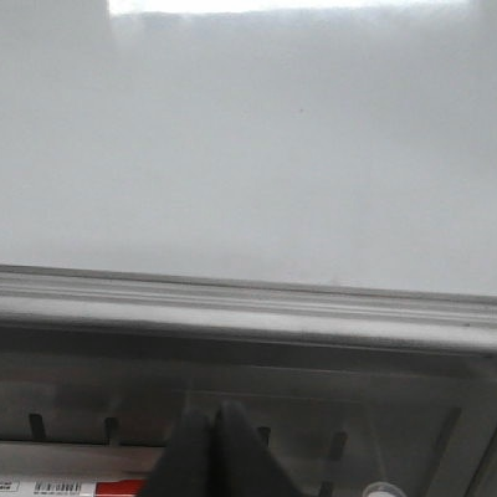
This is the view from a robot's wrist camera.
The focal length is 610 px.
Required end-effector translation to the marker located at (x=3, y=493)?
[A] 0.11 metres left / 0.13 metres up / 0.15 metres forward [B] 0.11 metres right / 0.13 metres up / 0.15 metres forward [C] 0.11 metres right / 0.13 metres down / 0.15 metres forward [D] 0.11 metres left / 0.13 metres down / 0.15 metres forward
D
